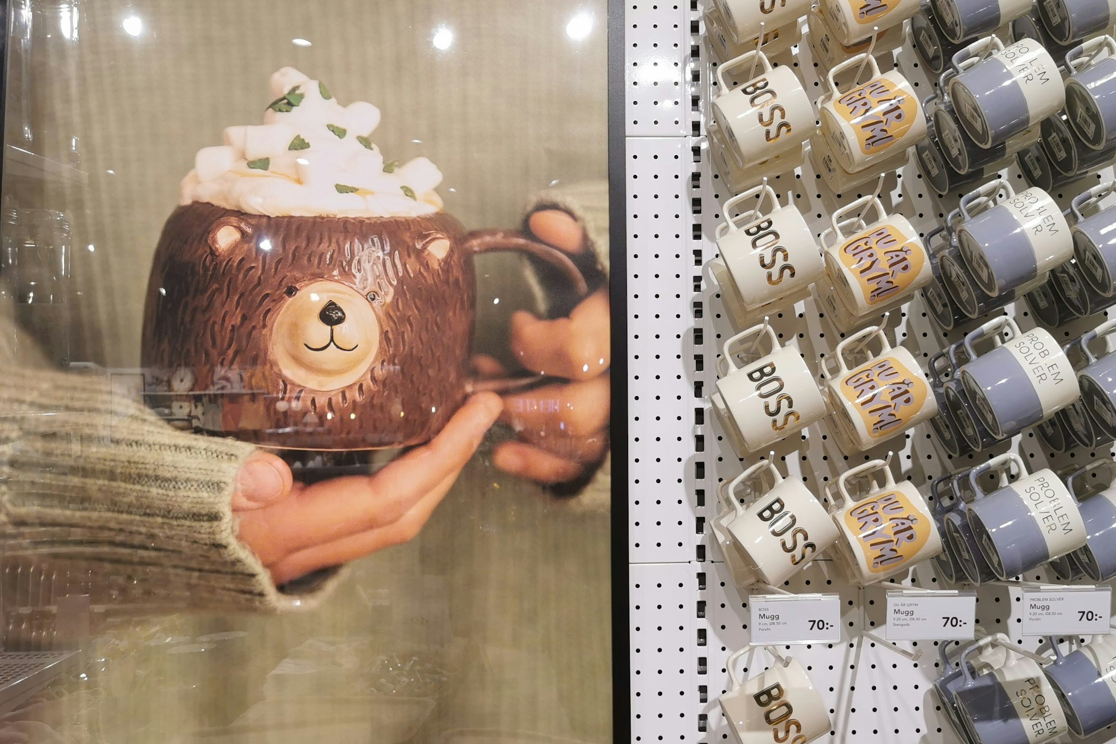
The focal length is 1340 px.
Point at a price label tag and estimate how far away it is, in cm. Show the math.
Position in the image: (931, 617)
Edges: (889, 617), (972, 615)
Span in the image = √((972 - 889)² + (617 - 615)²) = 83 px
True span ≈ 6.5 cm
Distance = focal length × true span / span in the image = 1340 × 6.5 / 83 = 104.9 cm
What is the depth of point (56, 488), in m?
1.125
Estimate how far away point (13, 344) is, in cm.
113.5
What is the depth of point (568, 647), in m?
1.134
